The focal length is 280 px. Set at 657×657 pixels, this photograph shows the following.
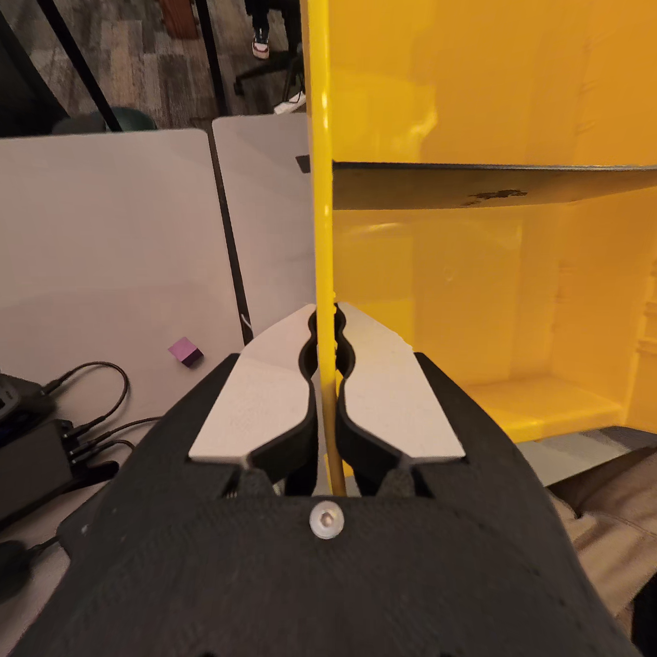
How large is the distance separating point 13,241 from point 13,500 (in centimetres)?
35.2

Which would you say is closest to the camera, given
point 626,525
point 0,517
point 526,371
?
point 526,371

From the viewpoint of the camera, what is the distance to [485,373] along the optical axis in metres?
0.212

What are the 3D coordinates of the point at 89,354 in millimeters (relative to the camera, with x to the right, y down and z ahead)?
(-302, 33, 347)

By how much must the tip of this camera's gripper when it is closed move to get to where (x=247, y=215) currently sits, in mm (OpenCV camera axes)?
(-134, -177, 314)

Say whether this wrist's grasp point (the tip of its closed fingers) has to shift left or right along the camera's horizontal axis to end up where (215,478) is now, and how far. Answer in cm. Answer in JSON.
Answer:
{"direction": "left", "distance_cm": 2.5}

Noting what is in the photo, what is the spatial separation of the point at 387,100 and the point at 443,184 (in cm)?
7.2

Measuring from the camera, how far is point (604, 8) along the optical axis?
161 mm

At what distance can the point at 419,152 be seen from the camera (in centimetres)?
16.9

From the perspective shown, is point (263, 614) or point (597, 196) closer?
point (263, 614)

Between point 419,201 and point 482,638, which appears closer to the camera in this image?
point 482,638

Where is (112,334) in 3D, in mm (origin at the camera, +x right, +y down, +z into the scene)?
(-283, 8, 361)

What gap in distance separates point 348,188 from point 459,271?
106 millimetres

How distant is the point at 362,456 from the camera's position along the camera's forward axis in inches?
2.74

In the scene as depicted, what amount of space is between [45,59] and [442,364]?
287.6 cm

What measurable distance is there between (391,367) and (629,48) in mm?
238

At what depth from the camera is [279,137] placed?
54.7 cm

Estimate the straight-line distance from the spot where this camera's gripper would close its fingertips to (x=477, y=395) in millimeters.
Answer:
135

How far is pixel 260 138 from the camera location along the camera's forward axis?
0.540 m

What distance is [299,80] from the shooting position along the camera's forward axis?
1777mm

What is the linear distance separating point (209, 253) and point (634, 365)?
0.476m

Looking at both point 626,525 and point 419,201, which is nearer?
point 419,201

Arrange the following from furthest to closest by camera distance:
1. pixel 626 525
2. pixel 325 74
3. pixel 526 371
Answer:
pixel 626 525 → pixel 526 371 → pixel 325 74

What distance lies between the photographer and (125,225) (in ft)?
1.400

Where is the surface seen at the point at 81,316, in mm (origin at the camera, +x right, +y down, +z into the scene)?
(-328, -16, 366)

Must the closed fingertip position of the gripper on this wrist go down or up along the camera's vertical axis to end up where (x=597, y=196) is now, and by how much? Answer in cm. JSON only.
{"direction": "up", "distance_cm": 7.7}

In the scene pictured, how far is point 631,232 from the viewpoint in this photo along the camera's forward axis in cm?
17.2
